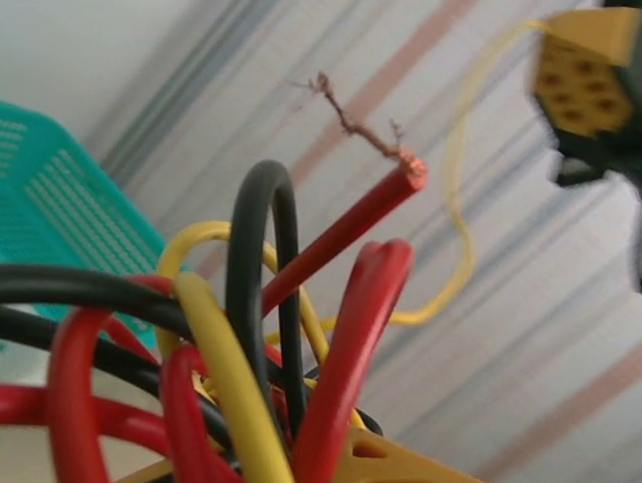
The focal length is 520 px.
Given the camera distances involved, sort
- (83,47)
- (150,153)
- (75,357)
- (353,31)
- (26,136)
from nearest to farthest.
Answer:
(75,357), (26,136), (83,47), (353,31), (150,153)

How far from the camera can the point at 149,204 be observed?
2.943 feet

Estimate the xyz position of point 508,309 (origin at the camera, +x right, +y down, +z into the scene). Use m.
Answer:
(0.267, 0.097, 0.764)

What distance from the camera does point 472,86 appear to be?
76.8 centimetres

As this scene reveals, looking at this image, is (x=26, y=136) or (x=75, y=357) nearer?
(x=75, y=357)

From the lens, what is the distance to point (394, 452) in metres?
0.080

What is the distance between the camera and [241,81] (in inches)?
33.43

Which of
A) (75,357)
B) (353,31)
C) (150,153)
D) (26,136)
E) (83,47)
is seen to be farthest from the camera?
(150,153)

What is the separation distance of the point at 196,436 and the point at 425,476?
33 mm

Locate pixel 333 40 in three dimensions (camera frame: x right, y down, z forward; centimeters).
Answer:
(1.7, -30.6, 81.2)

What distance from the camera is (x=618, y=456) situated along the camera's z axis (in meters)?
0.737

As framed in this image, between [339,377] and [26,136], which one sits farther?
[26,136]

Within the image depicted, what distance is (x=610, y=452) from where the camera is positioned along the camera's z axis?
2.423 feet

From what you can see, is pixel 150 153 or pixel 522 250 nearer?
pixel 522 250

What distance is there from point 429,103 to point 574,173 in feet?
1.549

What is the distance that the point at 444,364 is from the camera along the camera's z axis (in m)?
0.786

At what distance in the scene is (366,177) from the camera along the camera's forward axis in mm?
807

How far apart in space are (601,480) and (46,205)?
847mm

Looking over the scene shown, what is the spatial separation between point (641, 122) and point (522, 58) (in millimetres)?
520

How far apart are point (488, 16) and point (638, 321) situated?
0.465 m

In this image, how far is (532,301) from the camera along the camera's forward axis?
75.6cm

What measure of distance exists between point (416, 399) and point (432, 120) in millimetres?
416

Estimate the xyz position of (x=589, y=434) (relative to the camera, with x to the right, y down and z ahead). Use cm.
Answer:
(37.4, 26.9, 74.4)
